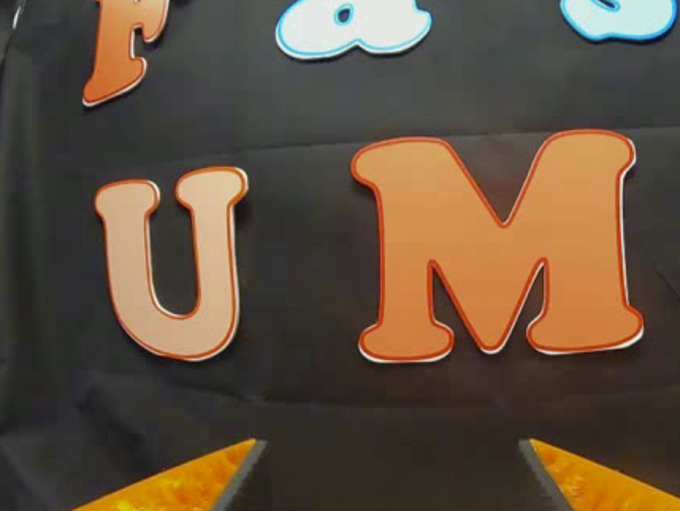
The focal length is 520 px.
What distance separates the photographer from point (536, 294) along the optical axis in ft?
1.839

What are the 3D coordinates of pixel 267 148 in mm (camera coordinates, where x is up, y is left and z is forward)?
(150, 93, 612)

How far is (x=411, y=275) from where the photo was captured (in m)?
0.585

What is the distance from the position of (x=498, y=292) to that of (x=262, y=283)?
288 mm

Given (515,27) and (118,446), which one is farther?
(118,446)

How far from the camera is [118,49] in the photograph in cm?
67.7

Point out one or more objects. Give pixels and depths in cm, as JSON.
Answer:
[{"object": "black cloth wall", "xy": [482, 395], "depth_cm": 59.0}]

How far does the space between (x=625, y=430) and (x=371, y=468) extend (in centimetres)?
35.2

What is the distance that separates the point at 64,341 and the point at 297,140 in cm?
54.4

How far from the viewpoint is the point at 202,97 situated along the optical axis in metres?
0.638

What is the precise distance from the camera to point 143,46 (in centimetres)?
66.8

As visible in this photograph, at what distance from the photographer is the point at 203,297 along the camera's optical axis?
64.9 cm

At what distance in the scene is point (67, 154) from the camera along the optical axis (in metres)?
0.721

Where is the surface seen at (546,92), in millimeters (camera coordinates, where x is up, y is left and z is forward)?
(223, -251, 547)

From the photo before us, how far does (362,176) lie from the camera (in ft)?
1.918

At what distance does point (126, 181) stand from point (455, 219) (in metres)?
0.468

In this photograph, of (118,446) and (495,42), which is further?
(118,446)
